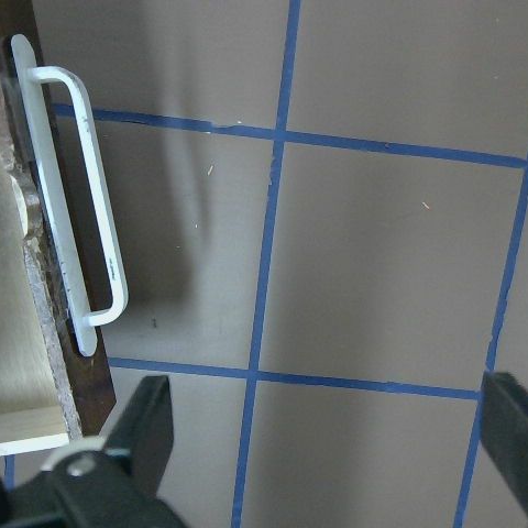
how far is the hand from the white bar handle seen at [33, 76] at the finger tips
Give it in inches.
10.6in

